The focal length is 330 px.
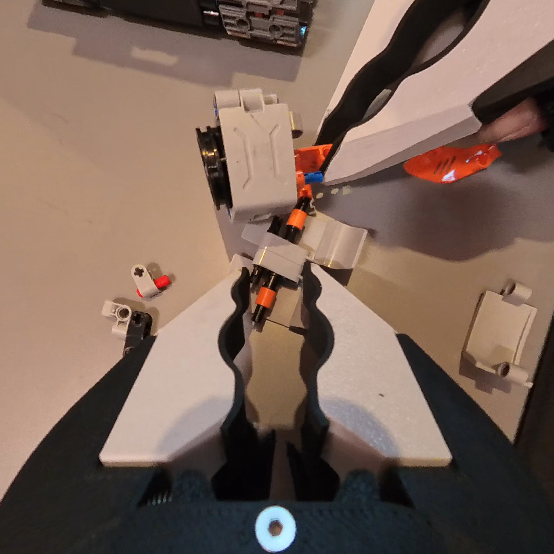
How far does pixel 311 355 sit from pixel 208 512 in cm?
10.7

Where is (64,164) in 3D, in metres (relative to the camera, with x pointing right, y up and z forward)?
(-0.112, 0.058, 0.177)

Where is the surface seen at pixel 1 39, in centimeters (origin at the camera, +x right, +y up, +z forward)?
(-15.4, 13.2, 19.5)

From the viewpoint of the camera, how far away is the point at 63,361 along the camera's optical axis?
15.4 centimetres

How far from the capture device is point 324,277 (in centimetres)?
12.0

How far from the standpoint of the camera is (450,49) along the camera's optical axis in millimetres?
105

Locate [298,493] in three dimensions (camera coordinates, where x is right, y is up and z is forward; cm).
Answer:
(1.0, -9.7, 13.7)

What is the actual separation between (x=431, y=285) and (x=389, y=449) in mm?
114

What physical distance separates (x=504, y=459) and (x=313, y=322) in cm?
5.7

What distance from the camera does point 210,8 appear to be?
171 mm

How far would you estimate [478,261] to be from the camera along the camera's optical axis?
0.525ft

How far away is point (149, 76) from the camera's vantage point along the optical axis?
0.618 ft

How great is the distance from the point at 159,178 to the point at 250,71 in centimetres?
7.7

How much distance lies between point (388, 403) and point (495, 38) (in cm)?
10.5

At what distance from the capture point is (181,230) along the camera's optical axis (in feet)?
0.550

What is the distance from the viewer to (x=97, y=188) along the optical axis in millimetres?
174

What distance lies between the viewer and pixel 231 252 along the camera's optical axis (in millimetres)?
164
